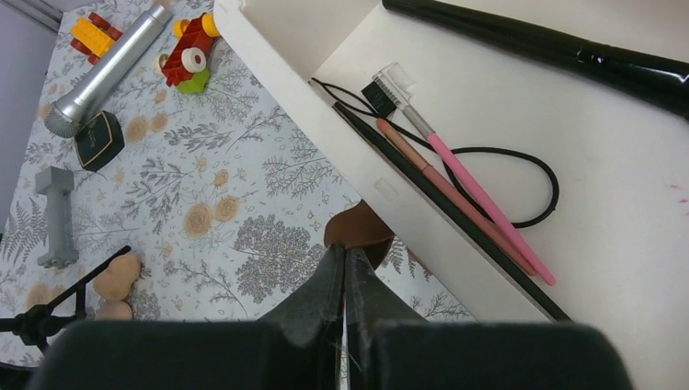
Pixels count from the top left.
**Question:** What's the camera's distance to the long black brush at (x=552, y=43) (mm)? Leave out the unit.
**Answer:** 176

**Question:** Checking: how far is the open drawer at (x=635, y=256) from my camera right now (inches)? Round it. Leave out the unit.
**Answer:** 6

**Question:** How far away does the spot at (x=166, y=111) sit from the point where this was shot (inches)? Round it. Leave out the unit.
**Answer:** 21

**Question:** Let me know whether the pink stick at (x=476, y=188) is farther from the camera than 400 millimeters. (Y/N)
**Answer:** N

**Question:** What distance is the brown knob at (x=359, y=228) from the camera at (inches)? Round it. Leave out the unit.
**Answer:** 6

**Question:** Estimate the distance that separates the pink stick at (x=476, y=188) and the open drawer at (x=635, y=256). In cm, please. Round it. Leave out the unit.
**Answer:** 7

